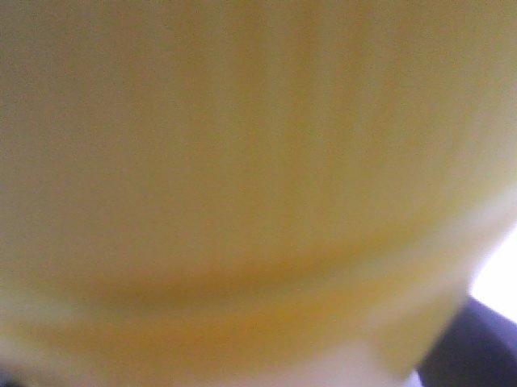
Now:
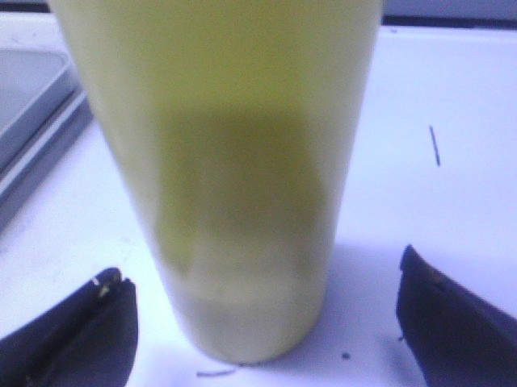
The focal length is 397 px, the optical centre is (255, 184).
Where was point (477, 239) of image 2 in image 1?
out of view
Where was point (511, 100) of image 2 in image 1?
out of view
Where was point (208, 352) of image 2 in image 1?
out of view
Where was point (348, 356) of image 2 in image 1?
out of view
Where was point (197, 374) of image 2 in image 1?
out of view
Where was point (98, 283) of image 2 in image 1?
on the gripper
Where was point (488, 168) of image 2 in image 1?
out of view
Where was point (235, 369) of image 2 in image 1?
out of view
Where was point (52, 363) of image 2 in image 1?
on the gripper
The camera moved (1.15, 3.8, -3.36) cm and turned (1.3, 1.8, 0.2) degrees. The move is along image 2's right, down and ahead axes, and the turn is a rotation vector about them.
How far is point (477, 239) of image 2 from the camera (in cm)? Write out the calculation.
In image 1: out of view, so can't triangulate
Estimated depth ≈ 19.1 cm
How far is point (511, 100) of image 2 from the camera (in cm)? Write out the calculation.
In image 1: out of view, so can't triangulate
Estimated depth ≈ 27.0 cm
